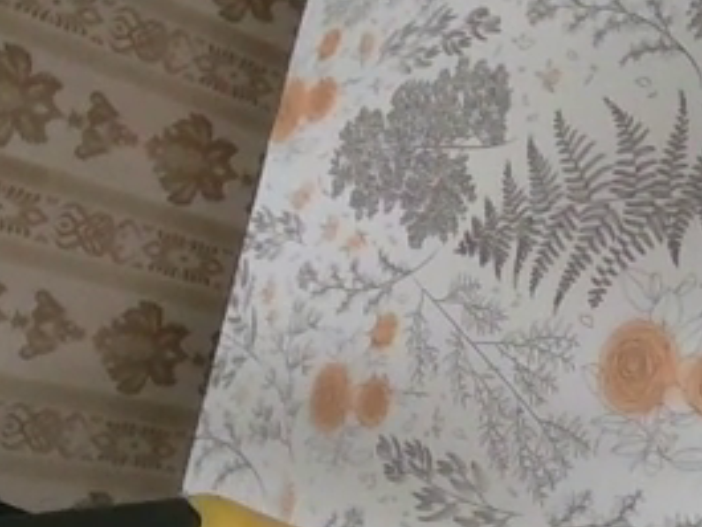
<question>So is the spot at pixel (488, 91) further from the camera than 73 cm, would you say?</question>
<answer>no</answer>
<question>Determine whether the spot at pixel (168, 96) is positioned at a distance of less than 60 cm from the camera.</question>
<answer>no</answer>
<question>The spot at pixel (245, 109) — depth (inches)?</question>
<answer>31 in</answer>
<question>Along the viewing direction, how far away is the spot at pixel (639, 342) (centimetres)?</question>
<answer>42 cm</answer>
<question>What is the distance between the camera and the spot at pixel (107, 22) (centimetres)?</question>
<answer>74 cm</answer>
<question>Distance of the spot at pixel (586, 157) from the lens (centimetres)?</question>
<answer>48 cm</answer>
